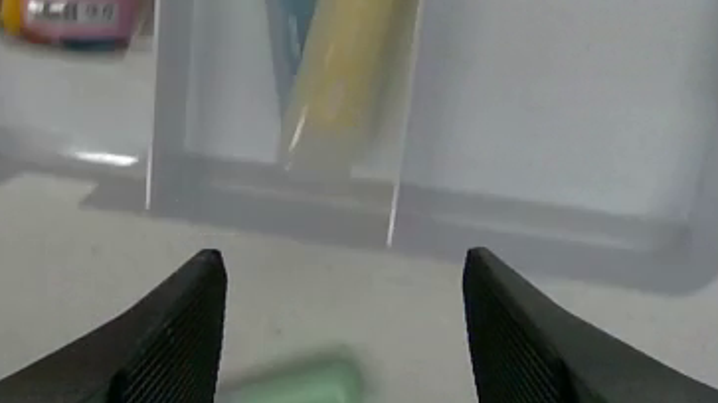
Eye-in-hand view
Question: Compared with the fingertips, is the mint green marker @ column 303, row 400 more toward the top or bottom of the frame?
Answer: The mint green marker @ column 303, row 400 is nearer the bottom of the frame than the fingertips.

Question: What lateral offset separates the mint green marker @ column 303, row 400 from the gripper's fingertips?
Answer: Estimate: 1.7 cm to the left.

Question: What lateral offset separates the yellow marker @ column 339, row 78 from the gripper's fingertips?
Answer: Estimate: 0.3 cm to the left.

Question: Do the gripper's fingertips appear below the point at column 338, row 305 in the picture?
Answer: No.

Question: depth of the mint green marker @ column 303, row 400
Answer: Depth: 28.7 cm.

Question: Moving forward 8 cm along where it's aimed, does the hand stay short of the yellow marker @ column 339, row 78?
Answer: Yes.

